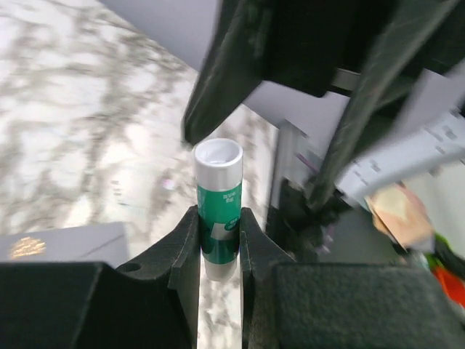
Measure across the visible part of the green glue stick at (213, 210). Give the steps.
Physical size ≈ 1.9 cm
Opposite edges: (197, 210), (240, 210)
Size in the image = 240 − 197 = 43 px
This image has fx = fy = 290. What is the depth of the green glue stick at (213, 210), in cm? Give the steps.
Distance from the camera = focal length × physical size ÷ size in the image = 290 × 1.9 ÷ 43 = 12.8 cm
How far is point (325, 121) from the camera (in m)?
0.768
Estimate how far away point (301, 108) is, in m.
0.751
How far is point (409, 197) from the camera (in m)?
0.864
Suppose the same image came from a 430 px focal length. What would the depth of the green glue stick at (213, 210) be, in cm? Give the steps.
Distance from the camera = focal length × physical size ÷ size in the image = 430 × 1.9 ÷ 43 = 19.0 cm
